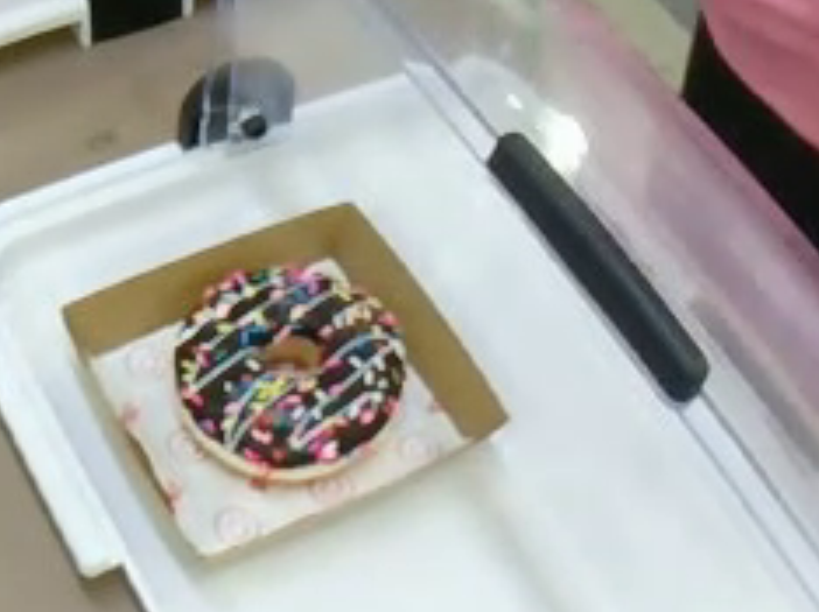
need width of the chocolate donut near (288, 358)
It's about 89 millimetres across.

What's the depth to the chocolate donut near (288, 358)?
It's about 504 millimetres away.

